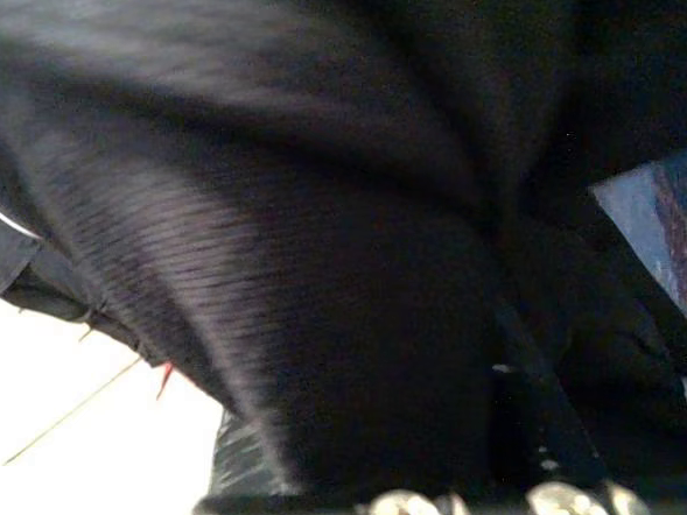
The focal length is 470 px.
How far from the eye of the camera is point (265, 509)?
0.060 m

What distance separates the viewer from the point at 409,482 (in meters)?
0.068

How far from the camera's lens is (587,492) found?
6.1cm

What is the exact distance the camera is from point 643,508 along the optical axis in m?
0.058

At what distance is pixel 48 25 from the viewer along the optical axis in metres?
0.074

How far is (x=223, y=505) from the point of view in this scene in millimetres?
59

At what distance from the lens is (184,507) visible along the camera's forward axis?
0.186ft

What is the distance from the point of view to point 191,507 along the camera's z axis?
57mm

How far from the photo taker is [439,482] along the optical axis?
0.063 metres

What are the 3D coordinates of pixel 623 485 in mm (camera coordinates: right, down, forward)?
(36, 29, 61)
